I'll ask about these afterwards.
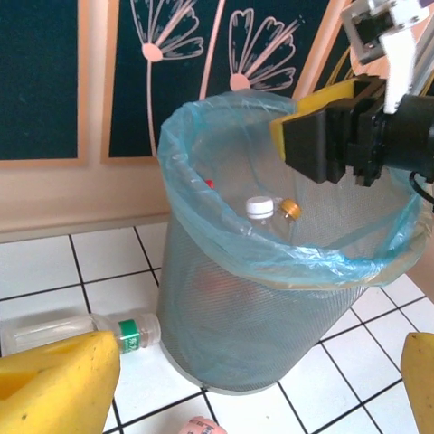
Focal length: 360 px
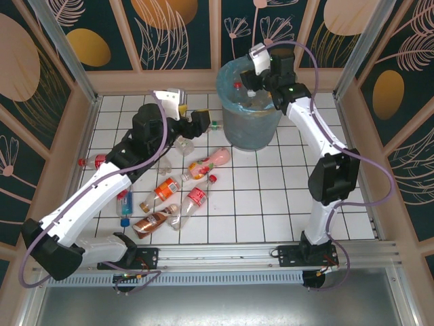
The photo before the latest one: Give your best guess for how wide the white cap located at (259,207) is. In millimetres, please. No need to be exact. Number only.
32
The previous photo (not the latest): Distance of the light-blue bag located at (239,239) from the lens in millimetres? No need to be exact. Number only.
250
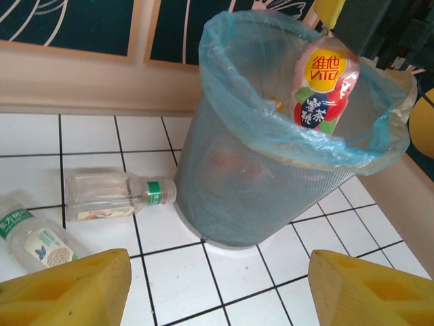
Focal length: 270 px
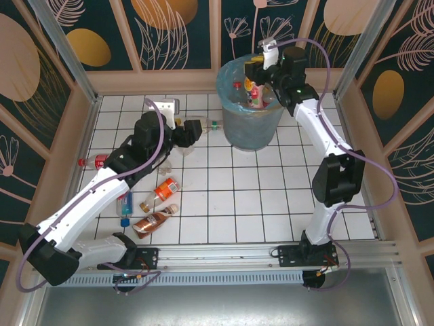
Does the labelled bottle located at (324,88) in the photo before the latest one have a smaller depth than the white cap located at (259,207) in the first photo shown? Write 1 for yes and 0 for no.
1
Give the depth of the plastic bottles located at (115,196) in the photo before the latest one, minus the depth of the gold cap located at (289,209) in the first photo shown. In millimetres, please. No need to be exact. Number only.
-110
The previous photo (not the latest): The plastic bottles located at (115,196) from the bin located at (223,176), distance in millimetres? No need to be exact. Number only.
166
